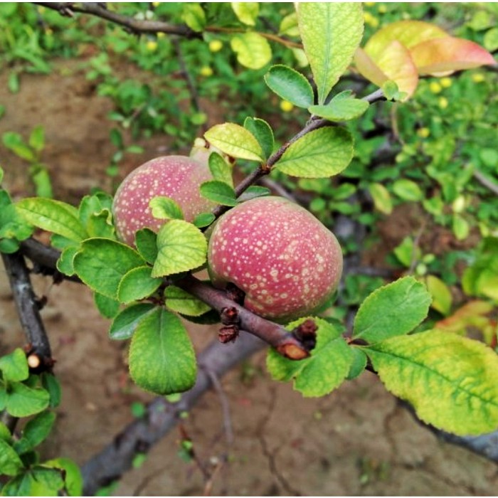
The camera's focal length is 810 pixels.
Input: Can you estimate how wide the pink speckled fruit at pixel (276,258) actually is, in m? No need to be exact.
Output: Somewhere near 0.05 m.
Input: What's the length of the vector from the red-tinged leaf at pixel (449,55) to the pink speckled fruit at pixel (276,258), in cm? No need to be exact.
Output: About 14 cm, straight-line.
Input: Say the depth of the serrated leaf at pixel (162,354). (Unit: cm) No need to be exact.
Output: That's 31 cm.
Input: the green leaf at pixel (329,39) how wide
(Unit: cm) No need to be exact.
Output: 2 cm wide.
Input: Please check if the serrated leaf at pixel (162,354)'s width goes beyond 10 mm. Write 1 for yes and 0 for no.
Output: 1
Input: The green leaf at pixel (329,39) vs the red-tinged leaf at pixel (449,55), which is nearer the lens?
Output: The green leaf is closest.
